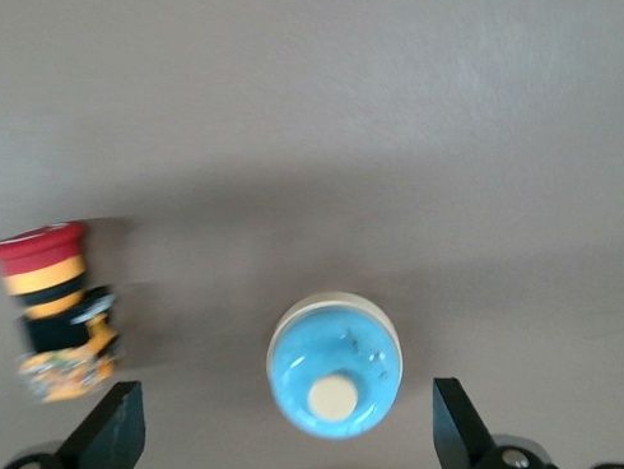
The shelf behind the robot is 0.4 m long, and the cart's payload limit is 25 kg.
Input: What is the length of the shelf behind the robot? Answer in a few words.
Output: 0.4 m
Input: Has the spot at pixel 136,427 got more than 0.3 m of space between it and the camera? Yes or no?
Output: No.
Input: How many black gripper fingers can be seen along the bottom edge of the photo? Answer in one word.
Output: Two
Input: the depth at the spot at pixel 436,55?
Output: 0.215 m.
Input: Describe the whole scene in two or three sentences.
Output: A round, glossy blue object with a pale rim and a cream-coloured spot sits on a plain grey surface. To its left is a blurry object with red, yellow and black bands and a shiny, partly clear end. Two dark gripper fingers reach in from the bottom corners.
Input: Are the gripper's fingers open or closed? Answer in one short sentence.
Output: The gripper's fingers are open.
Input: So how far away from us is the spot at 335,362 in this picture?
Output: 0.209 m.
